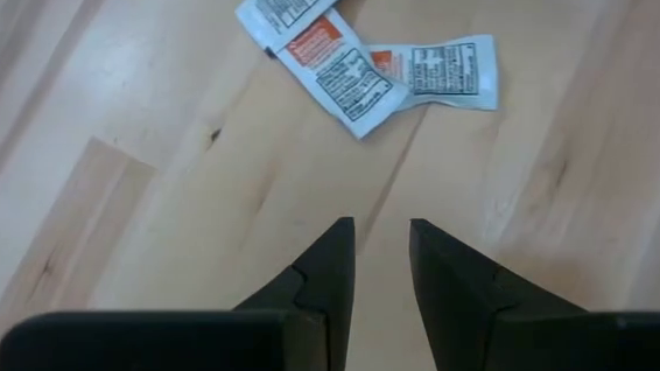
will need to grip the white packet seen at x=327, y=57, how wide is it
A rough figure will do. Tell me briefly.
=> Around 0.03 m, I'd say.
distance from camera to the white packet seen at x=327, y=57? A rough figure will do. Tell me briefly.
=> Estimated at 0.15 m.
